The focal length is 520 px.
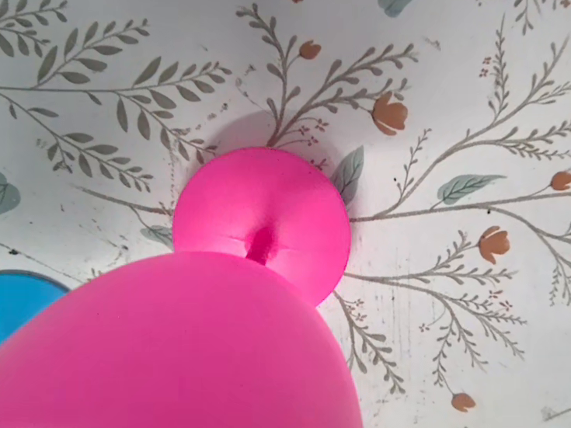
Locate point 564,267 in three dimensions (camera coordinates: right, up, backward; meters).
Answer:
(0.134, -0.024, -0.230)

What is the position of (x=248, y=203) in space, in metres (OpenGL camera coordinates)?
(-0.012, 0.004, -0.205)

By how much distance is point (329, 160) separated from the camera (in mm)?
232

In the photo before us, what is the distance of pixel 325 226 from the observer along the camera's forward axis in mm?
213

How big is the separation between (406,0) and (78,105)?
0.143 meters

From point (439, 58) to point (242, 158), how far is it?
0.309 ft

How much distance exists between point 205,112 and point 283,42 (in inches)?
1.69

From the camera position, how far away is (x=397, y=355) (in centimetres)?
24.1

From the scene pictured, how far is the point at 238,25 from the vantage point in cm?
22.7

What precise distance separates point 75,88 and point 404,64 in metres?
0.137

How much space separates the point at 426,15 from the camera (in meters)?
0.221

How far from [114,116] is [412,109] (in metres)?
0.126

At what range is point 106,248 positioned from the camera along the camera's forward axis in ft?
0.797

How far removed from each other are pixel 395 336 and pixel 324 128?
0.096 m

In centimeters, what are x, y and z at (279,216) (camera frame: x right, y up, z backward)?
(-0.1, -0.1, -20.6)

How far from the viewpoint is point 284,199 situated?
207mm

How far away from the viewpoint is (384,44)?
0.224 meters

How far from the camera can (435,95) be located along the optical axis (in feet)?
0.739
